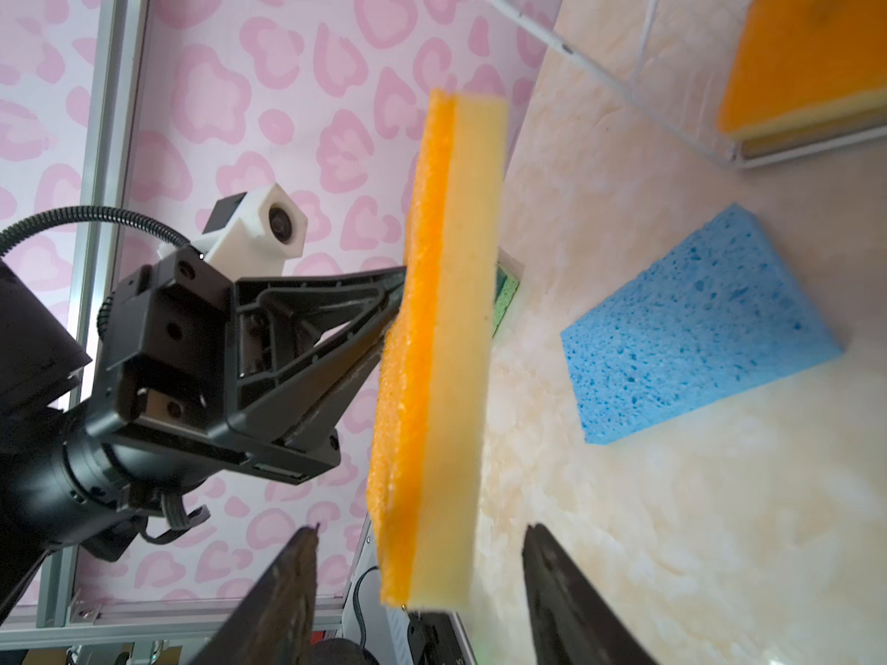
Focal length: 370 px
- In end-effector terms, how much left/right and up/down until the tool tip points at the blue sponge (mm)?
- 142 mm to the right and 11 mm up, then it's aligned.
